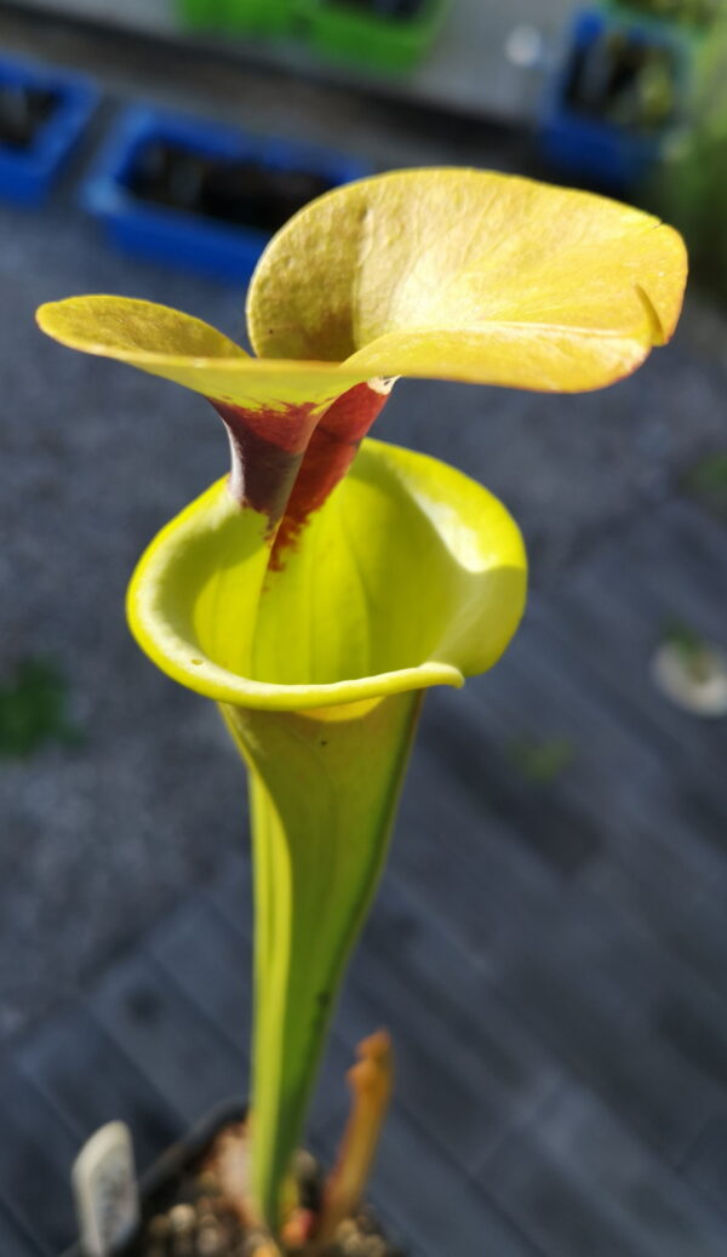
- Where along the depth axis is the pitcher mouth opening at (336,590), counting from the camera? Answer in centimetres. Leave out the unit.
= 52.0
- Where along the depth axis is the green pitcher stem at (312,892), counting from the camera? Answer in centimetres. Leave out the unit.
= 54.1
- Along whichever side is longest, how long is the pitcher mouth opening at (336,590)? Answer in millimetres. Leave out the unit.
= 105
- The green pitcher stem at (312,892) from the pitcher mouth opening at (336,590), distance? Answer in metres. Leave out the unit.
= 0.088
